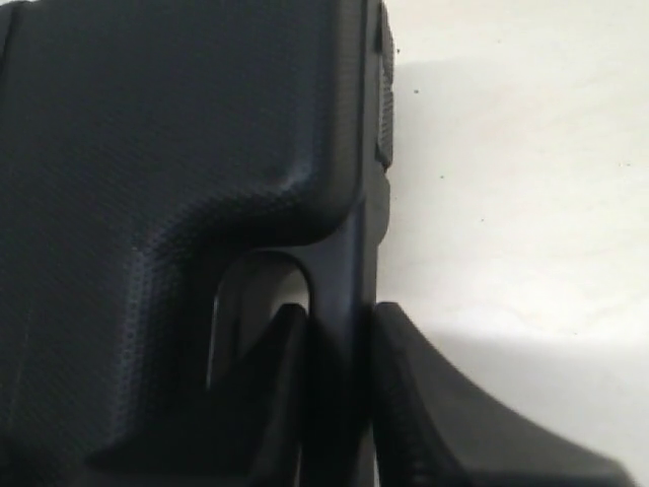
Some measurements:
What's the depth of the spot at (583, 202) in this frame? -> 169 mm
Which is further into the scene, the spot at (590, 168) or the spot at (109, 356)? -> The spot at (590, 168)
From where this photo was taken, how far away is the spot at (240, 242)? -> 114 mm
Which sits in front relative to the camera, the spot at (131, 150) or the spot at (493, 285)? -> The spot at (131, 150)
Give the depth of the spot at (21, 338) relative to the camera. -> 114 mm
